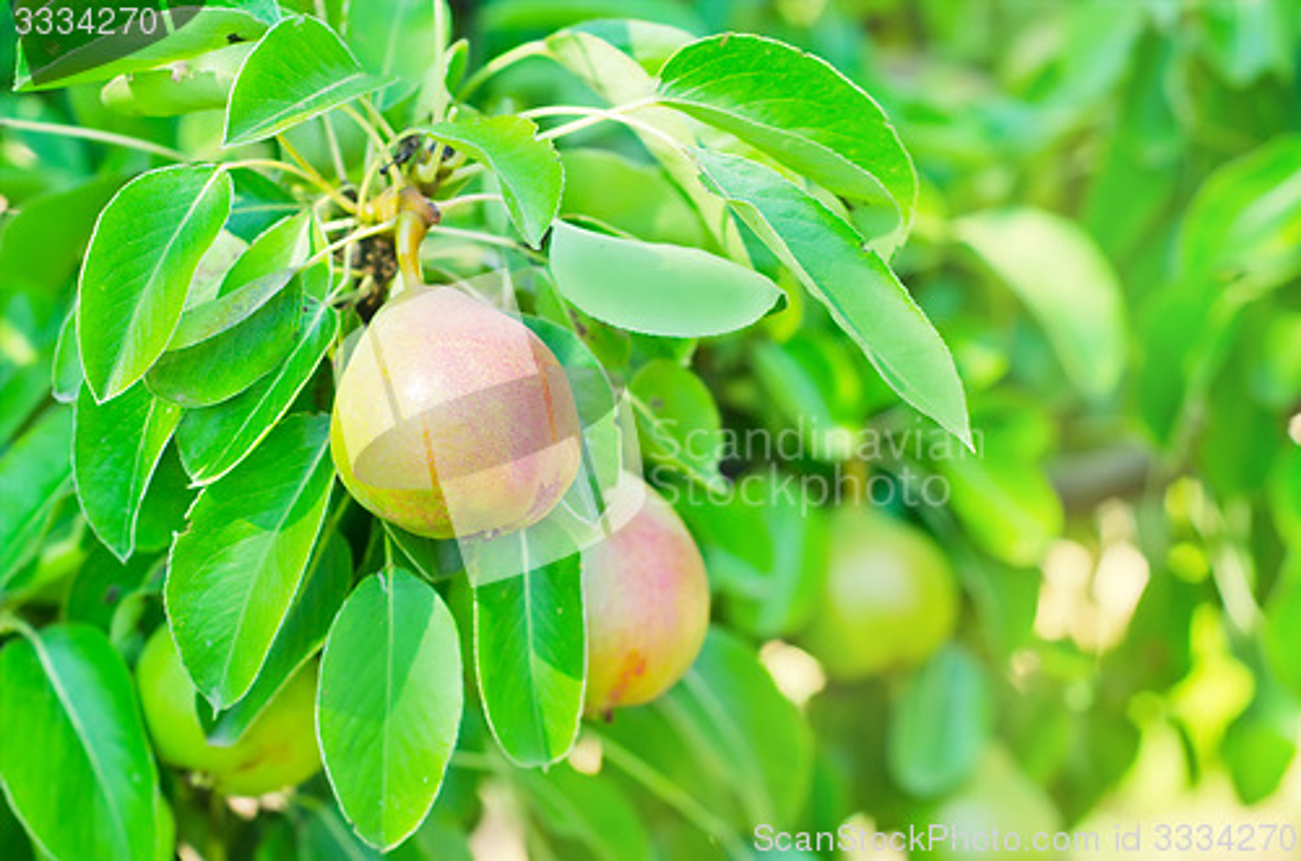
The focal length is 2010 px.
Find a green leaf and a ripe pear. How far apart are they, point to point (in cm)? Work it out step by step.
Green leaf: pixel (846, 284), depth ~ 46.8 cm
Ripe pear: pixel (454, 417), depth ~ 46.5 cm
Gap in the image plane ~ 9.6 cm
Depth gap = 46.8 - 46.5 = 0.3 cm
Total distance = sqrt(gap in the image plane**2 + depth gap**2) = sqrt(9.6**2 + 0.3**2) = 9.6 cm
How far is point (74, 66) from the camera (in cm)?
48.2
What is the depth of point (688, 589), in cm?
53.9
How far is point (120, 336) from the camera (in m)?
0.464
